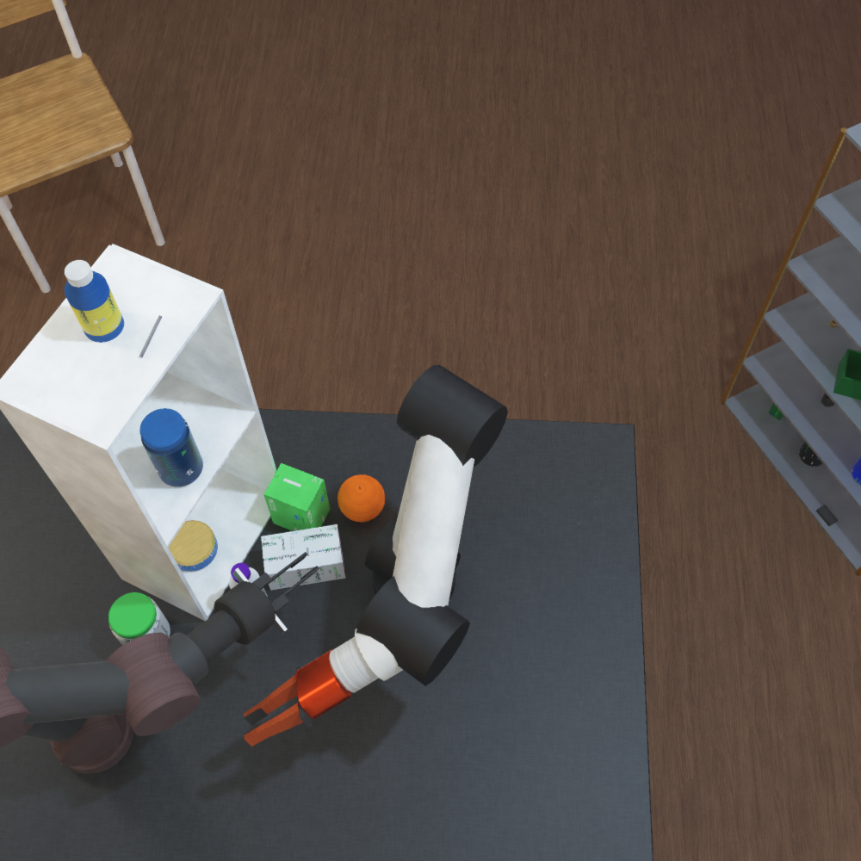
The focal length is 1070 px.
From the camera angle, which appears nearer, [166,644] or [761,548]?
[166,644]

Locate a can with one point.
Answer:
(194, 546)

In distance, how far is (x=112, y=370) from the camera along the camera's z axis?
1.33 m

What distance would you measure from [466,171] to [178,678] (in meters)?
2.45

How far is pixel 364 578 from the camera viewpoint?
1853 mm

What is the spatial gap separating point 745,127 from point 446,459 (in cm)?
262.4

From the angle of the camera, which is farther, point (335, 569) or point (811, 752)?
point (811, 752)

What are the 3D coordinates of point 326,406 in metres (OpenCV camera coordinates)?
(-0.301, -0.069, 3.121)

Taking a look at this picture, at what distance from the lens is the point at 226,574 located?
6.074 ft

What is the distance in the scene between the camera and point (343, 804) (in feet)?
5.48

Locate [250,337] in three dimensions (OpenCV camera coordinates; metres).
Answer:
(-0.544, -0.279, 3.241)

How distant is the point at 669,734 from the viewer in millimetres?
2653

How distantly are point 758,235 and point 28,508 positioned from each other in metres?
2.43

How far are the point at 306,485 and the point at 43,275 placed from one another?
72.88 inches

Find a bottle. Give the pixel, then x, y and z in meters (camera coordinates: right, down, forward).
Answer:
(92, 302), at (-0.405, -0.153, 1.287)

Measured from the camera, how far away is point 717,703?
2.69 m

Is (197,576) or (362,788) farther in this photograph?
(197,576)

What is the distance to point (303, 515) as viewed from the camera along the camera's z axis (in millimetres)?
1806

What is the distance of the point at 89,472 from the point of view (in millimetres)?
1396
